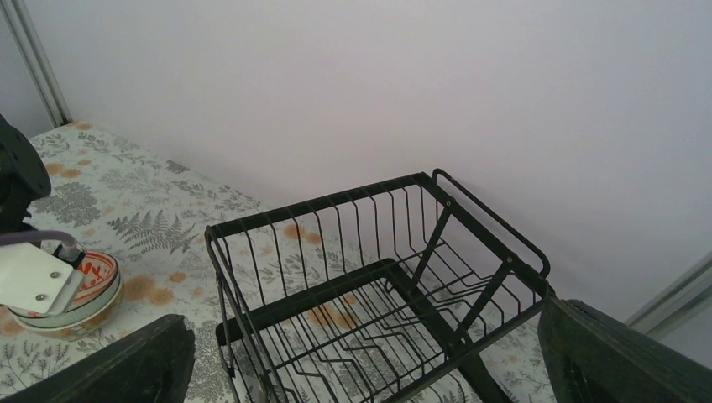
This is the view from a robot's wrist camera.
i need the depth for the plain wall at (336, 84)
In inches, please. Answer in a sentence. The plain wall at (336, 84) has a depth from the camera of 20.0in.
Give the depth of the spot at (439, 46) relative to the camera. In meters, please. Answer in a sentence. Seen from the camera, the spot at (439, 46) lies at a depth of 0.426m.
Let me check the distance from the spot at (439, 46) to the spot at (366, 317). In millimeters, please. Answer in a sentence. The spot at (439, 46) and the spot at (366, 317) are 400mm apart.
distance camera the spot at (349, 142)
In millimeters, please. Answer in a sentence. The depth of the spot at (349, 142) is 554mm.
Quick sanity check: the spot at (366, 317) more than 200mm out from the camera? Yes
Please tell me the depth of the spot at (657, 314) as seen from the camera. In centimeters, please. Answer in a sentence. From the lens, the spot at (657, 314) is about 47.5cm away.
